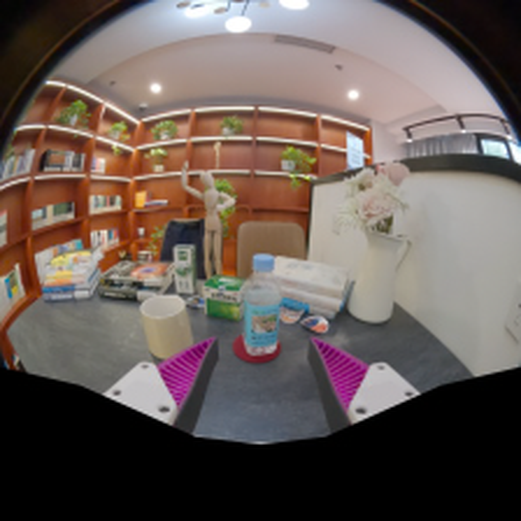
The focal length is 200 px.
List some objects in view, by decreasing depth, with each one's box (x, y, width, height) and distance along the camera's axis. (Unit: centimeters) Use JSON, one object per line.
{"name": "green potted plant", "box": [144, 149, 23, 23], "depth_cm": 208.2}
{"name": "green potted plant", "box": [221, 116, 23, 21], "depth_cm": 202.1}
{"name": "book stack", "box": [91, 228, 28, 21], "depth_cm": 193.9}
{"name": "green potted plant", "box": [151, 121, 26, 19], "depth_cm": 189.7}
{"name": "book stack", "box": [91, 195, 30, 19], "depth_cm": 164.0}
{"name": "green potted plant", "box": [109, 121, 21, 35], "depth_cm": 154.7}
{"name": "beige chair", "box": [237, 221, 70, 58], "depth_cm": 114.0}
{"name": "white and green box", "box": [174, 244, 24, 49], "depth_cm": 50.9}
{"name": "wooden mannequin figure", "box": [181, 160, 54, 119], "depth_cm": 49.4}
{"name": "book stack", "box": [274, 256, 77, 63], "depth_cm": 44.8}
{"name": "white and green box", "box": [202, 274, 42, 47], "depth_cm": 42.1}
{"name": "white flower vase", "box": [349, 230, 58, 93], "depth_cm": 40.2}
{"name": "red round coaster", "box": [233, 335, 48, 28], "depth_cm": 34.8}
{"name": "clear plastic water bottle", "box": [244, 254, 37, 102], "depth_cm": 29.2}

